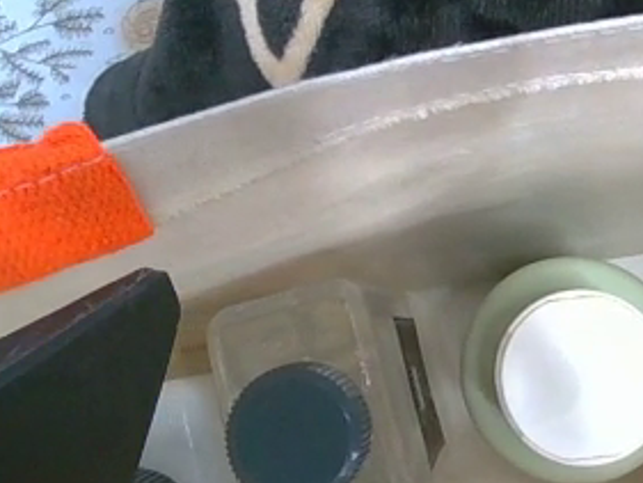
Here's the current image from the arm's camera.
less depth (pixel (211, 362) vs pixel (21, 220)) = pixel (21, 220)
pixel (573, 431) depth from viewpoint = 23 centimeters
pixel (566, 198) depth (from camera) = 27 centimeters
viewer distance to pixel (197, 129) = 17 centimeters
